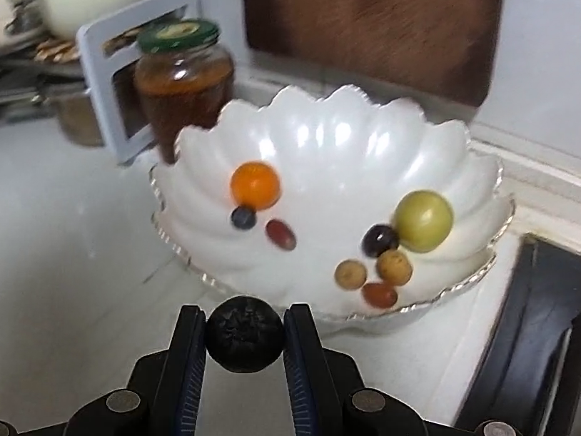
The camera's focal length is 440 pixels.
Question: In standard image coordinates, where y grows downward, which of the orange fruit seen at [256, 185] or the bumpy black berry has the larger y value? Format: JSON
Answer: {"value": "the bumpy black berry"}

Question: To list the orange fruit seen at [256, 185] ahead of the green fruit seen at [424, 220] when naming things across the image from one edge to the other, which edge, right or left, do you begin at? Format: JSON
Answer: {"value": "left"}

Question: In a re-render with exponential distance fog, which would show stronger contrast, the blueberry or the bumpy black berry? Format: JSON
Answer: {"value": "the bumpy black berry"}

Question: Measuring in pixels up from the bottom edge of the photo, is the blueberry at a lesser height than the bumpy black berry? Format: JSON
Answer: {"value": "no"}

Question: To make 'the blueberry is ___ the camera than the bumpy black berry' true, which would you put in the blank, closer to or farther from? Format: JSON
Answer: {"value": "farther from"}

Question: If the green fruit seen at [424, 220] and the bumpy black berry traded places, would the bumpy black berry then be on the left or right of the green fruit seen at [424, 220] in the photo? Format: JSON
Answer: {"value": "right"}

